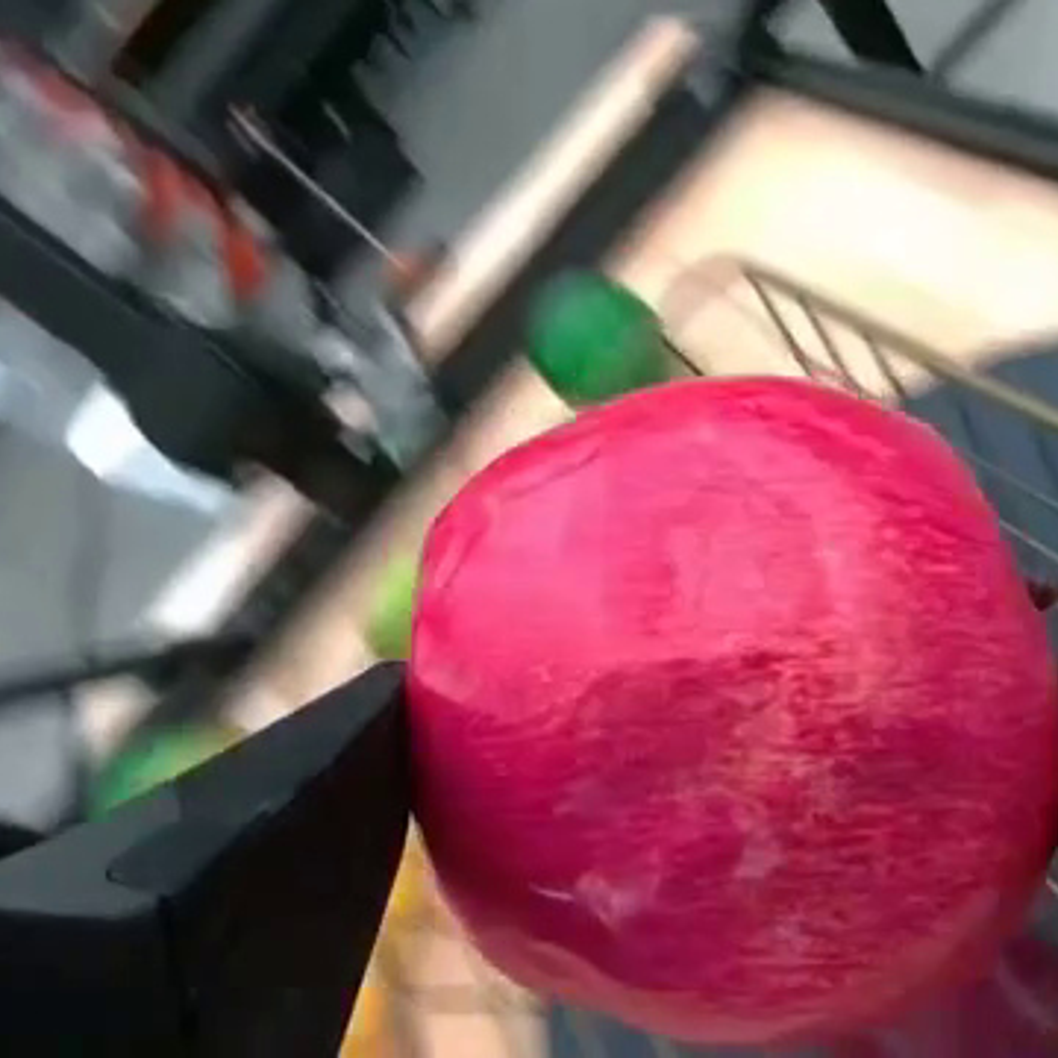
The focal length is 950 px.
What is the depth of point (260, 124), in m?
3.59
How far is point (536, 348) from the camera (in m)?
0.49
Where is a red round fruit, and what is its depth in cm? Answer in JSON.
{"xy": [736, 692], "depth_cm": 8.4}
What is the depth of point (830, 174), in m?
0.50
